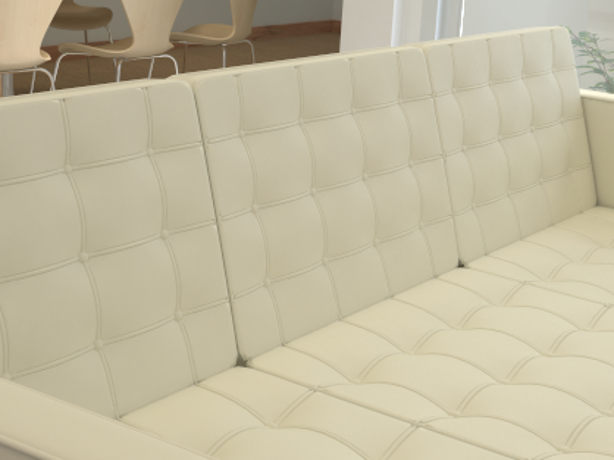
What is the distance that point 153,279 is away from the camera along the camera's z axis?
2.11 m

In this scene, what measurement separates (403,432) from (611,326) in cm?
72

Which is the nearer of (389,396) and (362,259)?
(389,396)

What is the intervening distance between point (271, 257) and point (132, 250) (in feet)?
1.15

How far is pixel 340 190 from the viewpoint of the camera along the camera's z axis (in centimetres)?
254

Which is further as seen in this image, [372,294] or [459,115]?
[459,115]

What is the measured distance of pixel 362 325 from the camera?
8.17 ft

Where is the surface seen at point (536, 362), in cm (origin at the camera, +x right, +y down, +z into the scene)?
(42, 24, 238)

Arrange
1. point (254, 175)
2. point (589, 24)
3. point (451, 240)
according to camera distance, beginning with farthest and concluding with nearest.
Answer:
point (589, 24)
point (451, 240)
point (254, 175)

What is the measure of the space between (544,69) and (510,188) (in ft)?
1.26

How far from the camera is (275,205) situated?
7.81 feet

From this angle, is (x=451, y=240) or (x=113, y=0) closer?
(x=451, y=240)

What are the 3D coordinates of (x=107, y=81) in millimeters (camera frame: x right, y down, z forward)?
(-1151, -863, 7588)

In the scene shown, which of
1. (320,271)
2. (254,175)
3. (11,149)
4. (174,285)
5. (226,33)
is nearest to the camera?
(11,149)

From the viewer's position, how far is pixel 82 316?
1.99 metres

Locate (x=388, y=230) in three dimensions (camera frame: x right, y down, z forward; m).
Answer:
(0.17, 0.00, 2.67)

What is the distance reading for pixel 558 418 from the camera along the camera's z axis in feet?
7.04

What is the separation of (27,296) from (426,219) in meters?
1.12

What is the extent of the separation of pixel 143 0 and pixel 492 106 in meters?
2.76

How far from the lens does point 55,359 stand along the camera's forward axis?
1943mm

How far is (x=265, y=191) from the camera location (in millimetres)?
2361

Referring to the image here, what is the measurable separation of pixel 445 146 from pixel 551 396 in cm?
81

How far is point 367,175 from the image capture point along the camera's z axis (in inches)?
104
